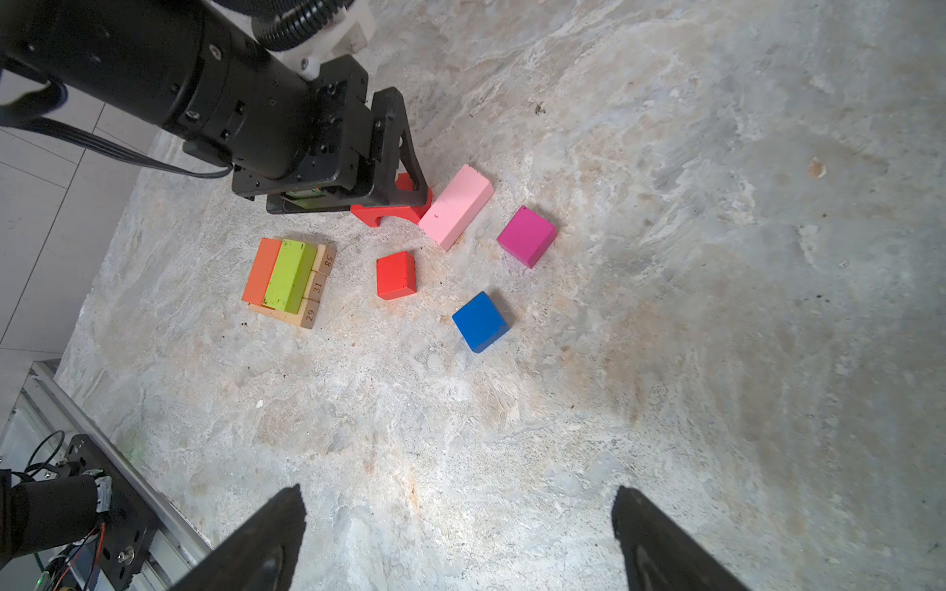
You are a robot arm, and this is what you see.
### Based on the image, should the gripper go right or left to steer clear of the magenta cube at pixel (527, 237)?
left

### which is closer to the gripper fingertips, the red cube at pixel (395, 267) or the blue cube at pixel (478, 318)?
blue cube

### gripper goes 28cm forward, fingertips past the magenta cube at pixel (527, 237)?
Yes

